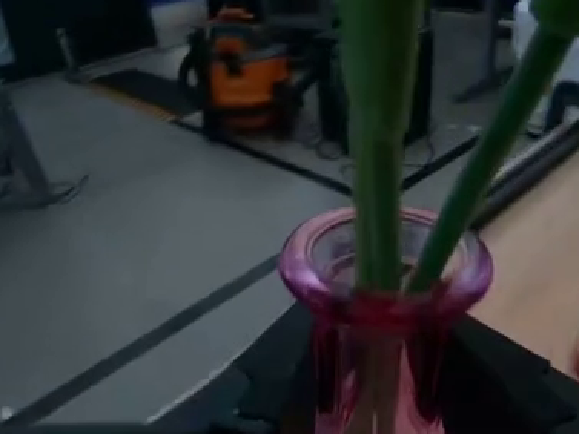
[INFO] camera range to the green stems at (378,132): 70mm
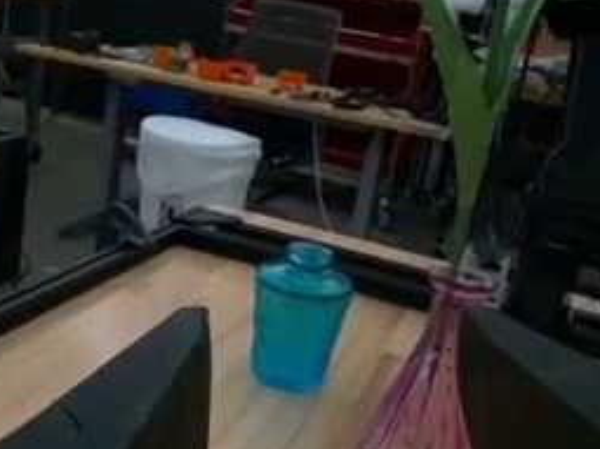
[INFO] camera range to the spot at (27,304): 571mm
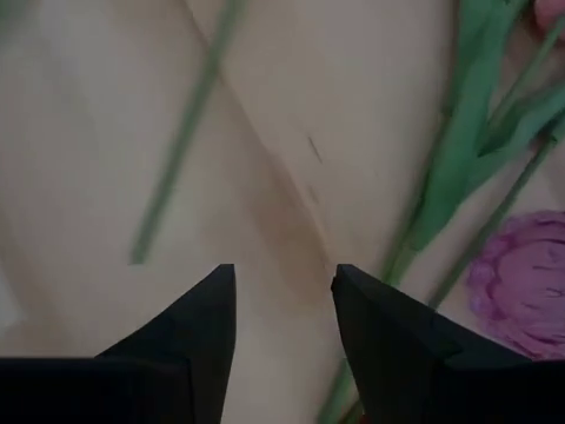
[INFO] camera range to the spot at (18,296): 164mm
